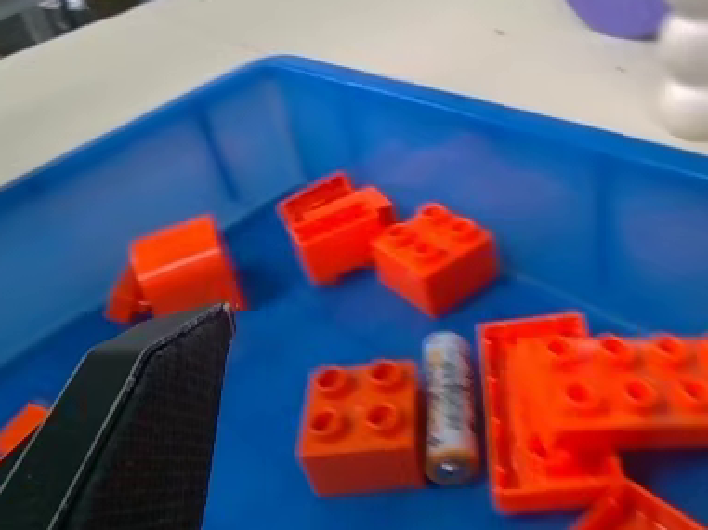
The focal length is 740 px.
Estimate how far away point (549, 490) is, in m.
0.174
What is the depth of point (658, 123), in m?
0.309
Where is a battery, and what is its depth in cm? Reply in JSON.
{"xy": [443, 404], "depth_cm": 20.2}
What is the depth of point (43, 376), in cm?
27.3
